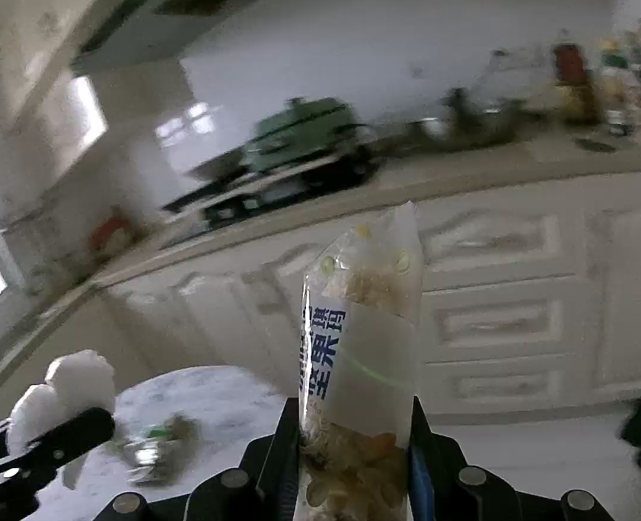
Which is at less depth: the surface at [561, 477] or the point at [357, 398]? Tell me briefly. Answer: The point at [357, 398] is closer.
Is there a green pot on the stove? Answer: Yes, there is.
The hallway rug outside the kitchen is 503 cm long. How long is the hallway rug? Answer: The hallway rug is 503 cm long.
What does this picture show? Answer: A robot gripper holds up a clear packet of dried food in a kitchen with white cabinets, a stove and a round table.
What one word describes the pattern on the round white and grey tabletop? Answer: Marbled
